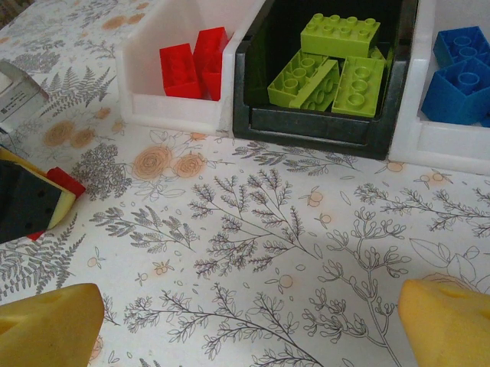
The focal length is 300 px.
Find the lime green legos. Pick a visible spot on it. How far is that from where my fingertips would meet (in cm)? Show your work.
Where the fingertips would meet: pixel (251, 297), depth ≈ 9.3 cm
Lime green legos: pixel (340, 34), depth ≈ 26.0 cm
Ahead = object depth − fingertip depth = 26.0 − 9.3 = 16.7 cm
Right of the fingertips ≈ 8.1 cm
Down from the fingertips ≈ -16.6 cm
Straight-line distance = √(ahead² + right² + down²) = √(16.7² + 8.1² + (-16.6)²) = 24.9 cm
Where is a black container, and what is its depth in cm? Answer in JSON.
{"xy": [314, 126], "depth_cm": 22.3}
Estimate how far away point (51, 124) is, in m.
0.364
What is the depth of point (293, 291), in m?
0.200
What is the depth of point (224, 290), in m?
0.210
